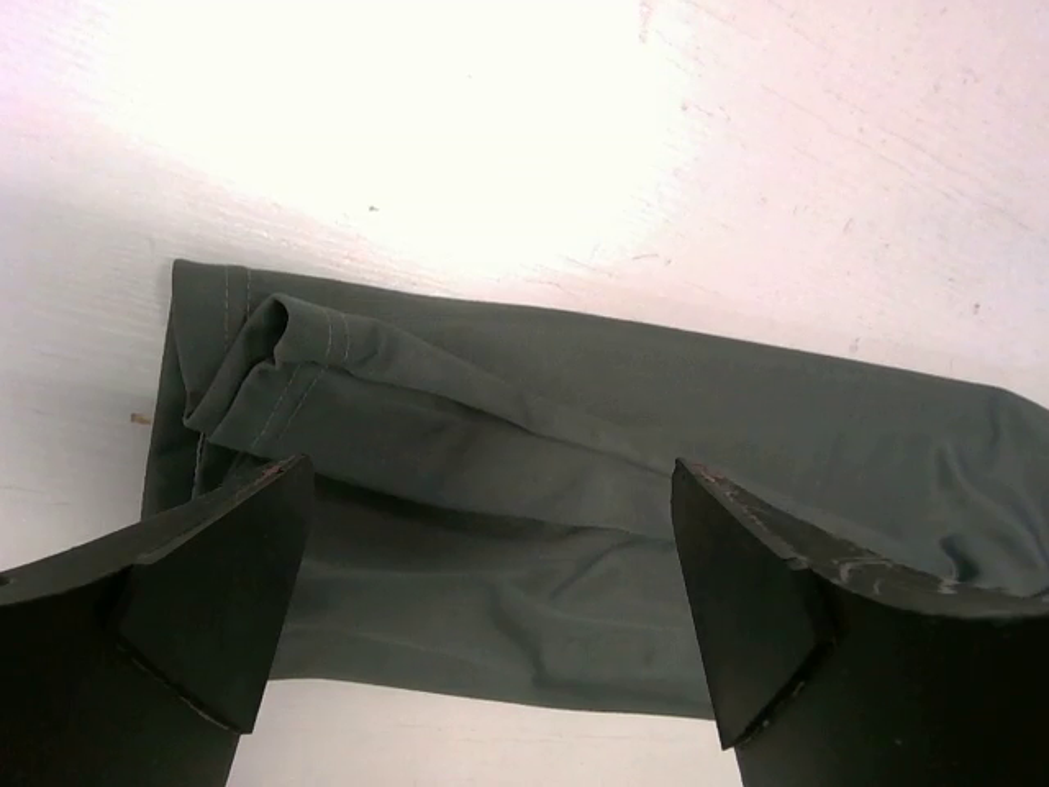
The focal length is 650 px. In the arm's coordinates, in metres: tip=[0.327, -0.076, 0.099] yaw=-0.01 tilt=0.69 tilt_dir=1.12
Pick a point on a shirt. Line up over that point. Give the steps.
Shirt: pixel (540, 476)
Going straight down, the gripper lands at: (422, 388)
Error right in the picture ≈ 0.045 m
Error up in the picture ≈ -0.041 m
Picture right, in the arm's axes = (cos(yaw), sin(yaw)) = (cos(-0.01), sin(-0.01)) = (1.000, -0.010)
Picture up, in the arm's axes = (-sin(yaw), cos(yaw)) = (0.010, 1.000)
Move = error right * picture right + error up * picture up = 0.045 * (1.000, -0.010) + (-0.041) * (0.010, 1.000) = (0.045, -0.041) m
Target = tip + move = (0.327, -0.076) + (0.045, -0.041) = (0.372, -0.117) m
Length of the move = sqrt(0.045^2 + (-0.041)^2) = 0.061 m
Lined up before moving (within 0.02 m)? 0.061 >= 0.02, so no
